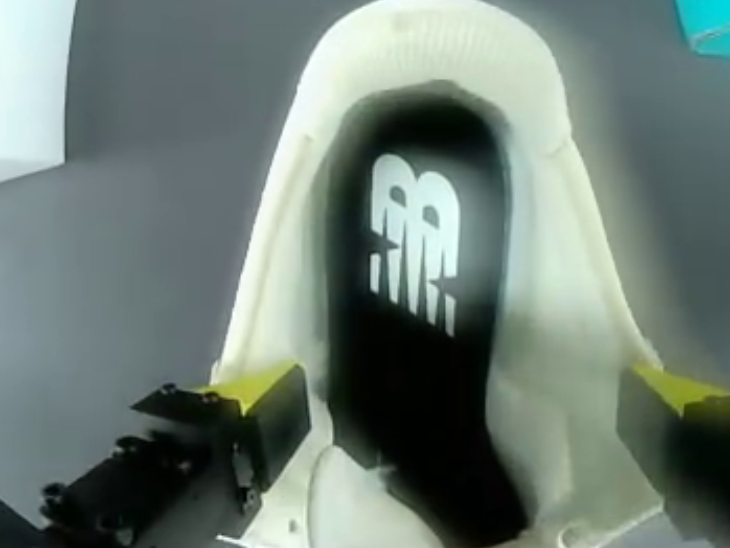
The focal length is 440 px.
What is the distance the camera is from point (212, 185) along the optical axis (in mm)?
180

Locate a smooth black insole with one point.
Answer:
[421, 333]

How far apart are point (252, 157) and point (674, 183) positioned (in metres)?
0.194

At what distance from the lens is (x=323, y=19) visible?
0.541 feet

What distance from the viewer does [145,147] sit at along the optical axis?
179 millimetres

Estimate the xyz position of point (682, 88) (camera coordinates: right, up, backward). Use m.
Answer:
(0.151, 0.088, -0.159)

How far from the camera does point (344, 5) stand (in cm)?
16.3

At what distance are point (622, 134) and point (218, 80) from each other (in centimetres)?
18.2

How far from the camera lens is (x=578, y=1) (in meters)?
0.155

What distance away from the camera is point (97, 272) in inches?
7.52

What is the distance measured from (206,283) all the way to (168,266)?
2.0 centimetres

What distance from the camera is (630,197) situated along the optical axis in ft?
0.559

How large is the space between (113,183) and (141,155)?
2.0 centimetres

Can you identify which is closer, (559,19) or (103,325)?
(559,19)

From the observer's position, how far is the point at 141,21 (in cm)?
16.8

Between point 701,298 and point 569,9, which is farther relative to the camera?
point 701,298

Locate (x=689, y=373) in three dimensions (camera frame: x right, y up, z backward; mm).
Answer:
(166, -60, -185)
